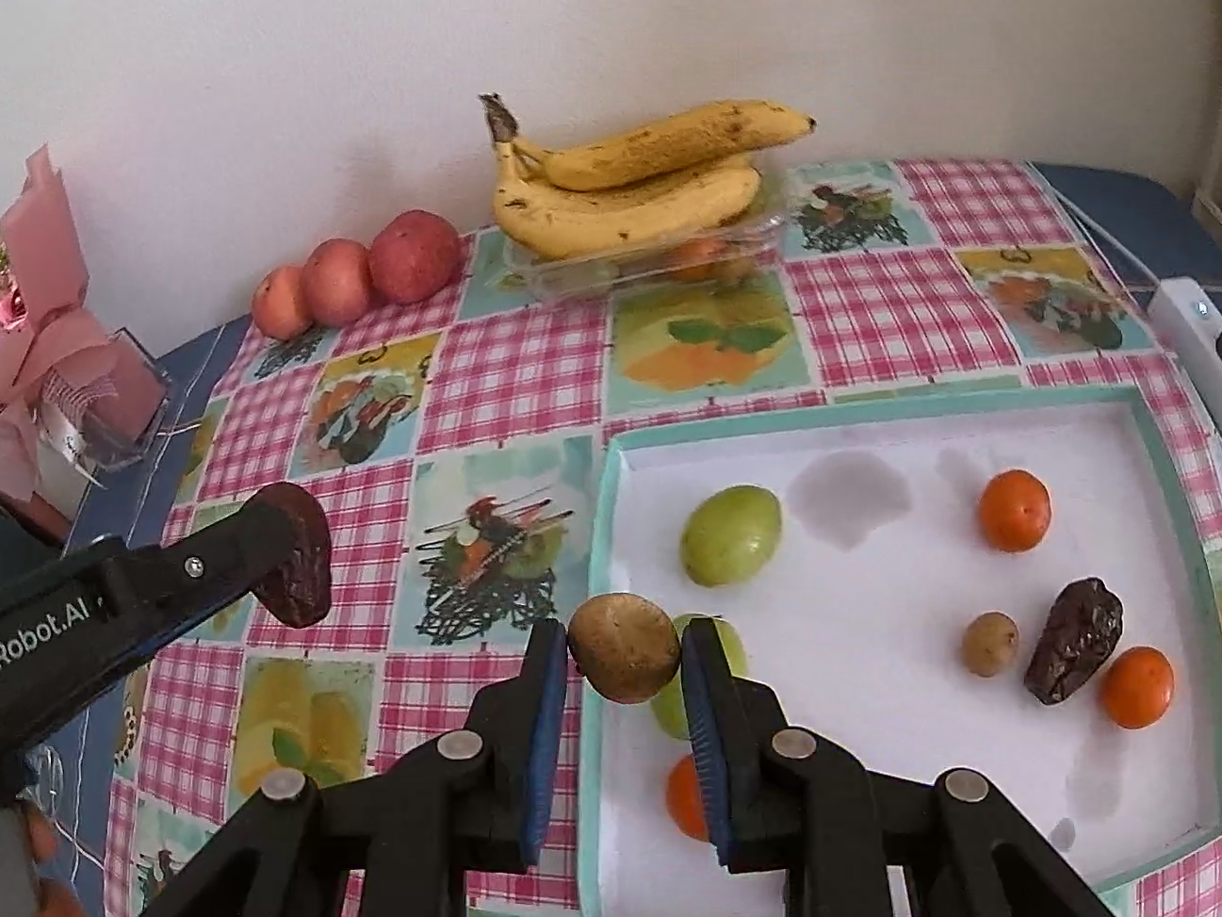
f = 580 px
Which is nearer in depth, the white tray or the small round brown fruit located at (622, 641)? small round brown fruit
Ignore everything else; how wide is the small round brown fruit located at (622, 641)? [millimeters] Number only. 21
Quick one: depth of the dark wrinkled fruit located at (1083, 629)? [millimeters] Number only. 166
The dark wrinkled fruit located at (1083, 629) from the white tray located at (853, 637), distance? [millimeters] Number only. 100
